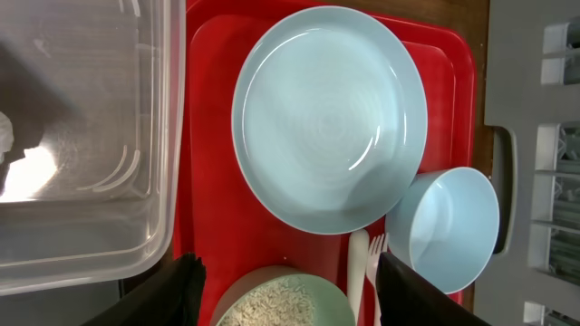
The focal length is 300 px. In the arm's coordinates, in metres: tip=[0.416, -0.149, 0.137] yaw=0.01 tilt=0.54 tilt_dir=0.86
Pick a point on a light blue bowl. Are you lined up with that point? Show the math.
Light blue bowl: at (329, 112)
Where the gripper would land: (220, 196)
Error right in the picture ≈ 0.094 m
Error up in the picture ≈ 0.070 m
Picture right, in the arm's axes = (cos(yaw), sin(yaw)) = (cos(0.01), sin(0.01)) = (1.000, 0.010)
Picture up, in the arm's axes = (-sin(yaw), cos(yaw)) = (-0.010, 1.000)
Move = error right × picture right + error up × picture up = 0.094 × (1.000, 0.010) + 0.070 × (-0.010, 1.000) = (0.093, 0.071) m
Goal = tip + move = (0.416, -0.149) + (0.093, 0.071) = (0.509, -0.078) m
Distance to move = √(0.093² + 0.071²) = 0.117 m
Lined up (within 0.02 m)? 0.117 ≥ 0.02, so no
